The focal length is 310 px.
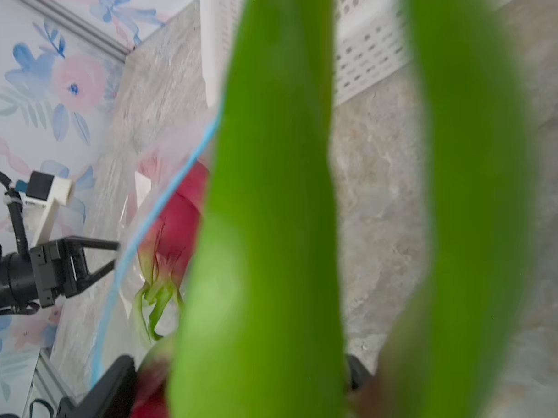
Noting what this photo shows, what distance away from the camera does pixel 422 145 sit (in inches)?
10.08

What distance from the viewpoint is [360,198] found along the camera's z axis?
27.9cm

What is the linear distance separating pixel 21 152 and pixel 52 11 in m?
0.32

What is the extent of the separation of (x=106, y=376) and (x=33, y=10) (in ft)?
2.93

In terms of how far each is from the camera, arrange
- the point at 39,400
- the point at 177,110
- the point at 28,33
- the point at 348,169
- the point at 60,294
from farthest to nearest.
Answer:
the point at 28,33 → the point at 39,400 → the point at 177,110 → the point at 60,294 → the point at 348,169

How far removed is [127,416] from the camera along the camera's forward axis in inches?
2.77

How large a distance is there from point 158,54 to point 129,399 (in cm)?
67.7

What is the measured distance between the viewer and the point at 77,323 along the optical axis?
57.1 cm

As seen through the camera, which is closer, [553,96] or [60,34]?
[553,96]

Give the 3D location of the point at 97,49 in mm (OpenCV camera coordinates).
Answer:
(-475, -389, 735)

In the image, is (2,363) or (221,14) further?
(2,363)

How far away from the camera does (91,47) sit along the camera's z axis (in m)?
0.72

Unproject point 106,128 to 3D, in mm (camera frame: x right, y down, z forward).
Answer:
(-465, -200, 765)

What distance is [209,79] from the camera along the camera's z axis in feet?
0.90

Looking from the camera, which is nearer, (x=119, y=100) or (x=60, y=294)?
(x=60, y=294)

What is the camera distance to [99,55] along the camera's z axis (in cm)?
74.1

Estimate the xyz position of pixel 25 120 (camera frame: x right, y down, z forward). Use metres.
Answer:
(-0.575, -0.187, 0.625)

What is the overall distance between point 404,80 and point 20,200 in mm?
420

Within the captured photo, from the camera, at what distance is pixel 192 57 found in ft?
1.73

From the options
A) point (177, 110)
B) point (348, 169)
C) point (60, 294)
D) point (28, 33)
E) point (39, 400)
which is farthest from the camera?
point (28, 33)

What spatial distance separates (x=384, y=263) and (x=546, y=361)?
0.321 feet

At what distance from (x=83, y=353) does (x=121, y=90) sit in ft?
1.80

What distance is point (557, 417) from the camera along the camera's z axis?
0.612ft
